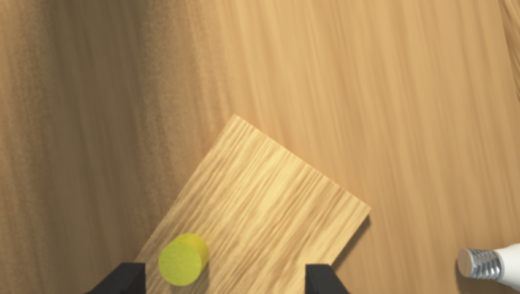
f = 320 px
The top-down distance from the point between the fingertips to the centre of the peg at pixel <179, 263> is 2.8 centimetres.
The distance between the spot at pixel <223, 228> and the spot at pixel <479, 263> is 12.3 centimetres.
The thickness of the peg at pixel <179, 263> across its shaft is 2.1 centimetres.
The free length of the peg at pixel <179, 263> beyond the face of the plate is 1.4 centimetres.
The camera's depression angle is 85°.
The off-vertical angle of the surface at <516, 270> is 72°.
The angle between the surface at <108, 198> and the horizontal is 0°.
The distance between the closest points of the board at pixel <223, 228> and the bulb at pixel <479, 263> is 4.8 centimetres.
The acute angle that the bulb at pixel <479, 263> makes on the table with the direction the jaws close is 3°.
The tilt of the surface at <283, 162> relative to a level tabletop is 0°.
